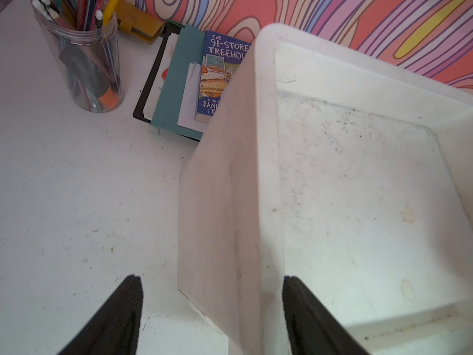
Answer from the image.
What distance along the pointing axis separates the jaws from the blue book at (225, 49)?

427 mm along the approach axis.

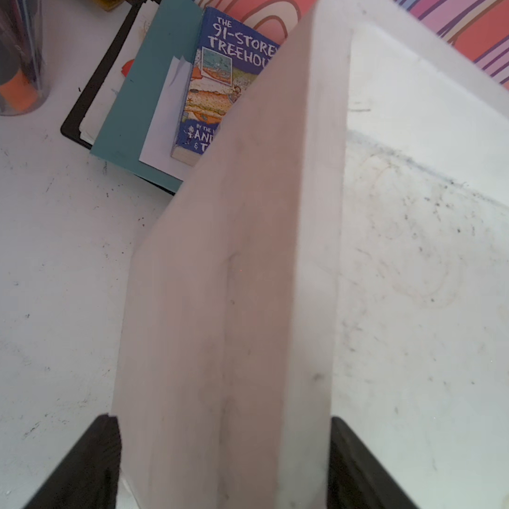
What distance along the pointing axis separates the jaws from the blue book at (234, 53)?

383 mm along the approach axis.

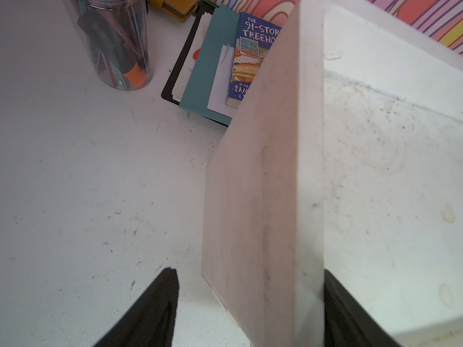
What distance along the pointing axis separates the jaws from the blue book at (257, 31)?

405 mm along the approach axis.

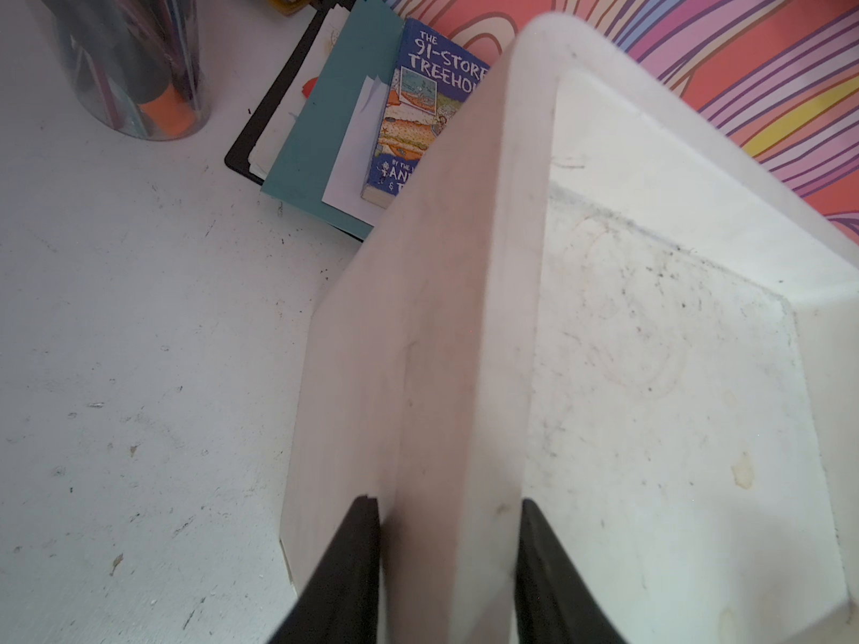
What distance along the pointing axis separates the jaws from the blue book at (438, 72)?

374 mm along the approach axis.

